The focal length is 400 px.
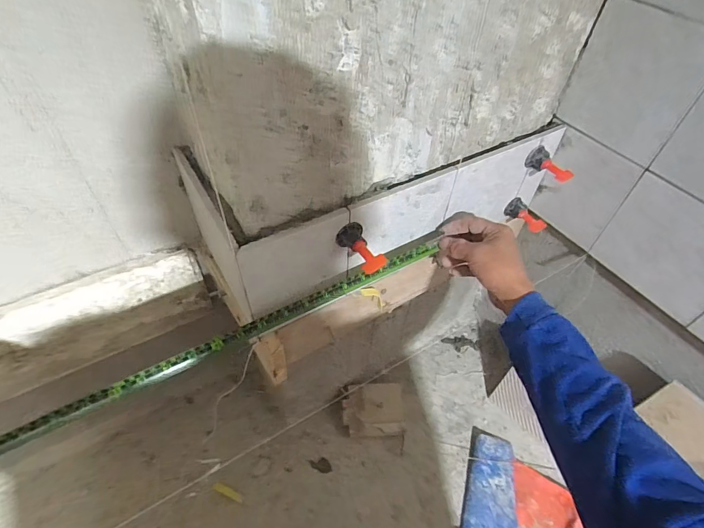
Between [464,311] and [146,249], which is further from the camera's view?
[464,311]

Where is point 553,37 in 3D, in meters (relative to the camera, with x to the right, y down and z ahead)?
(0.225, -0.253, 0.448)

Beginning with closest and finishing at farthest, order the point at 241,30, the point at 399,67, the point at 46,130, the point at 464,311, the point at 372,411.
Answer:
the point at 241,30
the point at 399,67
the point at 46,130
the point at 372,411
the point at 464,311

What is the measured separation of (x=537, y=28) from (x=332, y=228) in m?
0.30

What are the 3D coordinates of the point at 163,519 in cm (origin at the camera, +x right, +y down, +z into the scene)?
(-31.1, 42.2, 66.0)

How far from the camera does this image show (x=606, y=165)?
518 millimetres

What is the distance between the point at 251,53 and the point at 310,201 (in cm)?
15.6

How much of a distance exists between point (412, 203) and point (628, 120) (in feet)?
0.90

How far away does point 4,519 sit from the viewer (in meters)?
0.69

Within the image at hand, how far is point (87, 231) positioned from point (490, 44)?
508 mm

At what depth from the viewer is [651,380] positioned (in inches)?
24.14

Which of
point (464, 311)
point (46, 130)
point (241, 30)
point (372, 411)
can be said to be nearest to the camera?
point (241, 30)

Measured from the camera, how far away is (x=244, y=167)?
34.5cm

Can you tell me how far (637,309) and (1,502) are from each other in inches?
42.43

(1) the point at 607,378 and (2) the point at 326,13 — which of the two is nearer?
(2) the point at 326,13

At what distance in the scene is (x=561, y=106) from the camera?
0.54 metres

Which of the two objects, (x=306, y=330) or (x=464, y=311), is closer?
(x=306, y=330)

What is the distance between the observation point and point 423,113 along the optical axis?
1.350 feet

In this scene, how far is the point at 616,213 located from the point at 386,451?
1.779 feet

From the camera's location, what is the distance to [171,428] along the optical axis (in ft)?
2.60

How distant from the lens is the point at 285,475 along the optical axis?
71.9 centimetres

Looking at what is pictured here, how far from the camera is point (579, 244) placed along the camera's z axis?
60.2 centimetres

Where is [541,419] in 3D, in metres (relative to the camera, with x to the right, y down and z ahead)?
(0.186, 0.153, 0.394)
